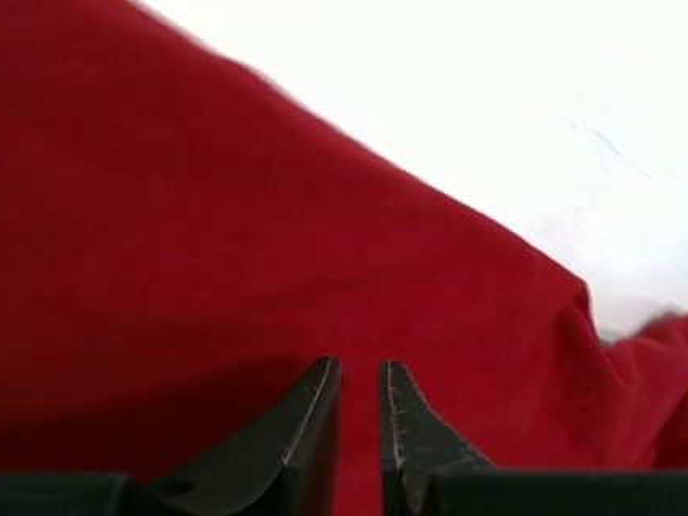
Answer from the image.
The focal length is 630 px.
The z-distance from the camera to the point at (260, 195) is 14.8 centimeters.
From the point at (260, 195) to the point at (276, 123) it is 1.7 centimeters.
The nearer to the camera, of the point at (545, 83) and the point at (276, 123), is the point at (276, 123).
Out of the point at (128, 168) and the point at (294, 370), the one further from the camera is the point at (294, 370).
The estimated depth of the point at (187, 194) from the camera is 13.5 centimeters.
